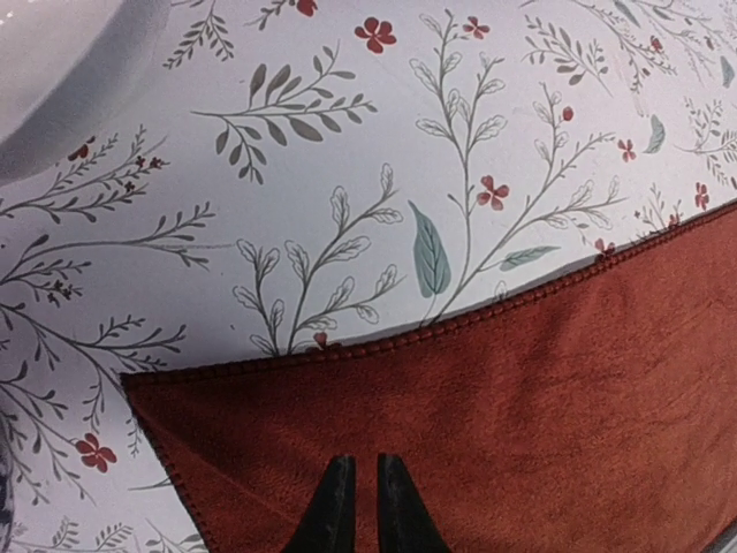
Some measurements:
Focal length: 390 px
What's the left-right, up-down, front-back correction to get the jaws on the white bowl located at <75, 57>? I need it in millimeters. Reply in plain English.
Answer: Should be 66 millimetres left, 104 millimetres up and 15 millimetres forward.
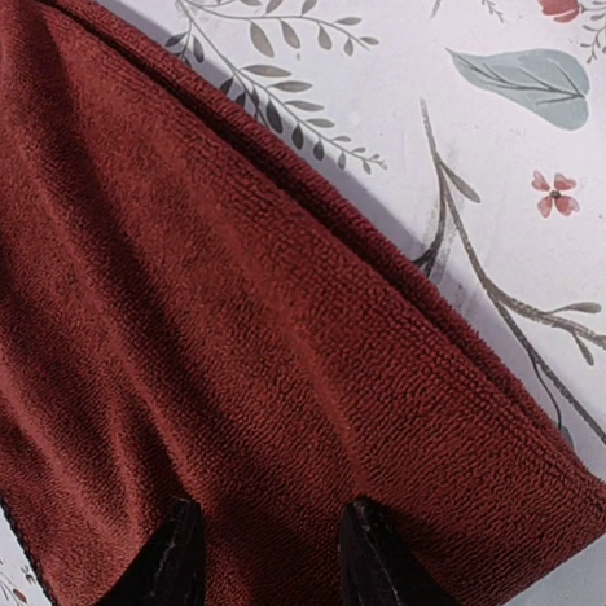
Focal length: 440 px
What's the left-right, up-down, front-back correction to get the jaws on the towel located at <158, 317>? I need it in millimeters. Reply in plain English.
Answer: Should be 27 millimetres left, 37 millimetres up and 30 millimetres forward.
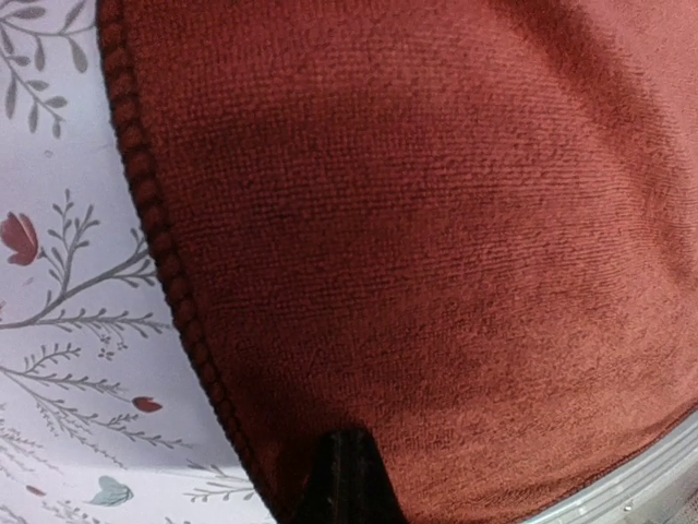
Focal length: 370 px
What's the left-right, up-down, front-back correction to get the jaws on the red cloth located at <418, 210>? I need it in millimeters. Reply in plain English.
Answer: Should be 14 millimetres right, 65 millimetres up and 5 millimetres forward.
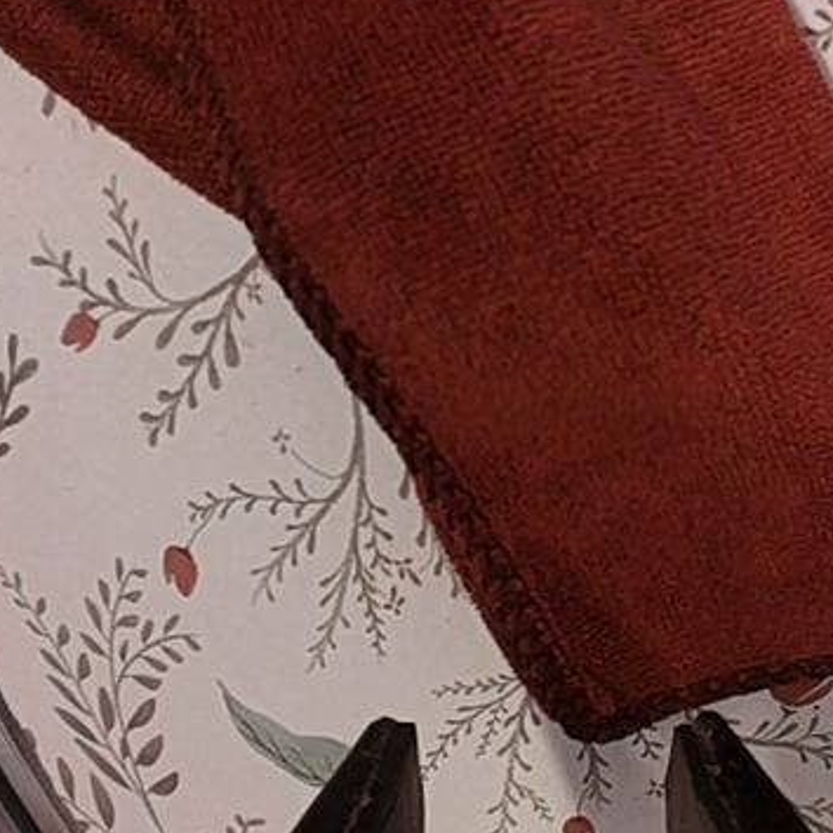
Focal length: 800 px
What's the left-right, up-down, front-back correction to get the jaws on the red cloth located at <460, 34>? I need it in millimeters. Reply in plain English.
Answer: Should be 10 millimetres left, 82 millimetres up and 34 millimetres forward.
